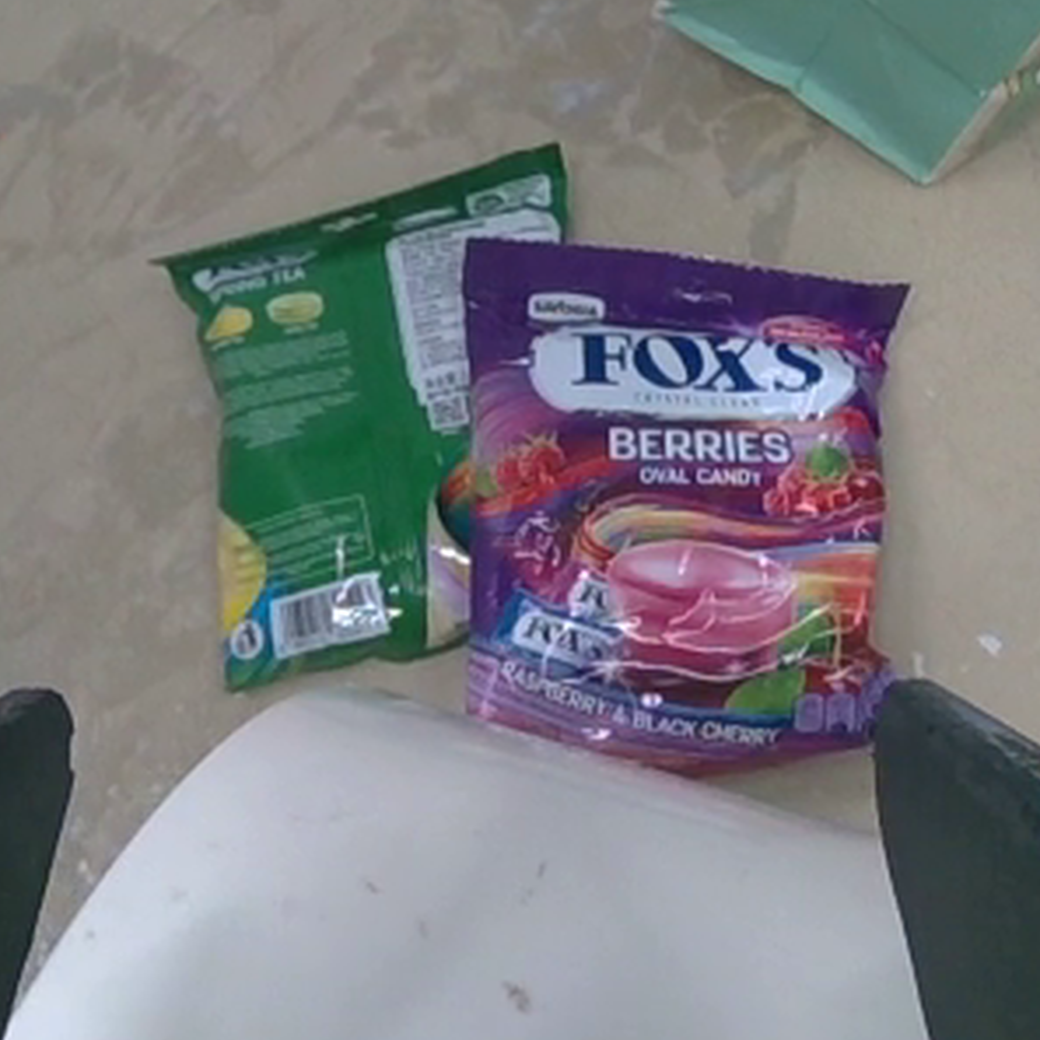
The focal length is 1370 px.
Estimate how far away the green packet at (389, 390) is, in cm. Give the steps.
Physical span ≈ 15.0 cm
Opposite edges: (363, 204), (427, 651)
Apparent span = sqrt((427 - 363)^2 + (651 - 204)^2) = 452 px
Distance from the camera = focal length * physical span / apparent span = 1370 * 15.0 / 452 = 45.5 cm
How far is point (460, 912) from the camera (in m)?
0.186
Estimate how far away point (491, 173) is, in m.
0.448
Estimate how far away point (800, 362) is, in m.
0.413
